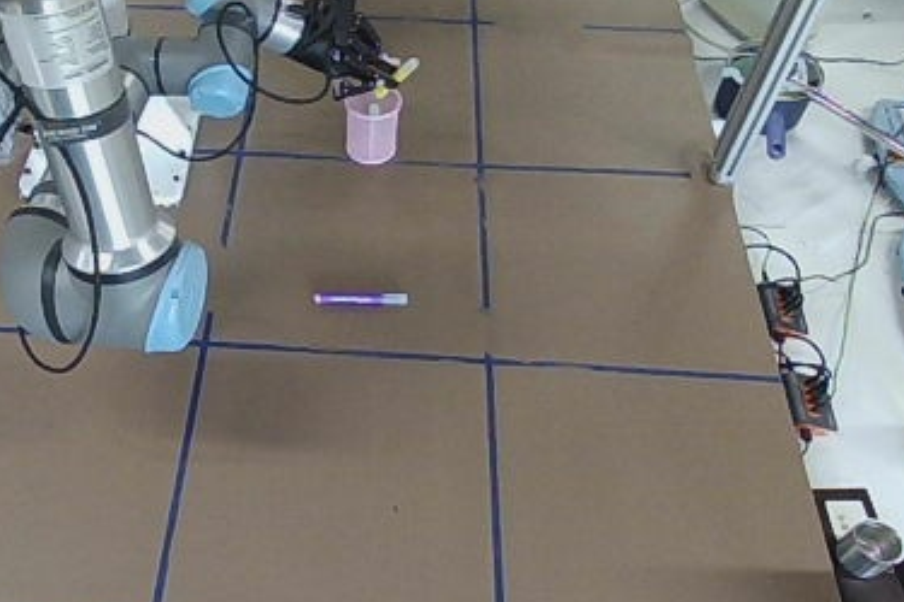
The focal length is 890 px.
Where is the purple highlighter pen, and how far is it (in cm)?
(326, 297), 129.3 cm
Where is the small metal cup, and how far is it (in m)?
(869, 550), 1.090 m
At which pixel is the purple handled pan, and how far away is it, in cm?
(789, 111), 161.4 cm
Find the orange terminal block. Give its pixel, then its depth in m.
(806, 388), 1.291 m
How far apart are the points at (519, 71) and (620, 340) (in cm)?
62.4
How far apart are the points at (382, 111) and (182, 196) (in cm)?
34.4
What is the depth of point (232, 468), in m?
1.145
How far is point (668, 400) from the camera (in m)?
1.205
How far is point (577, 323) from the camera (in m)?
1.279
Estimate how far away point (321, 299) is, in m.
1.296
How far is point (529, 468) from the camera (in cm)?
114.6
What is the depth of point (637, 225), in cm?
139.3
